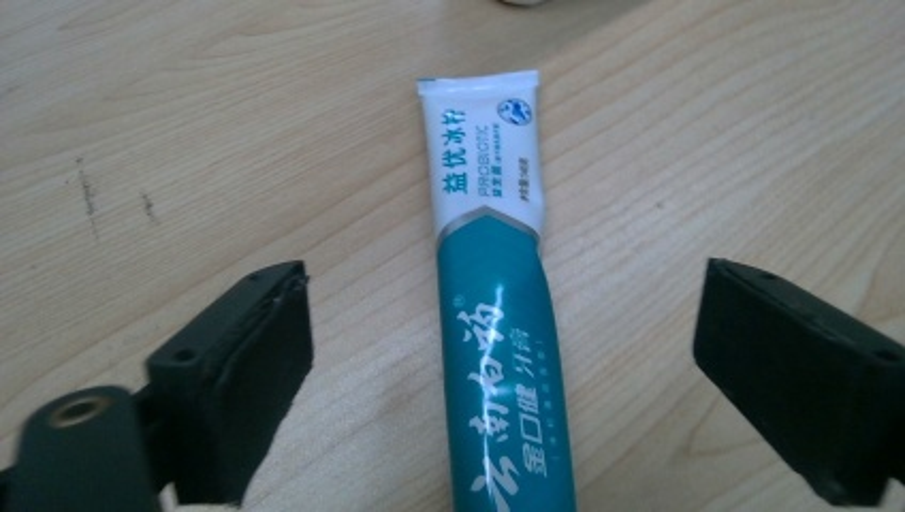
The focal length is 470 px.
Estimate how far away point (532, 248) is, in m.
0.14
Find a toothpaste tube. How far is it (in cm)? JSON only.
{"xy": [506, 427], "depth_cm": 11.6}
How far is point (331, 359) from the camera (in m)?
0.15
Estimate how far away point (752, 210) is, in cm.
16.1
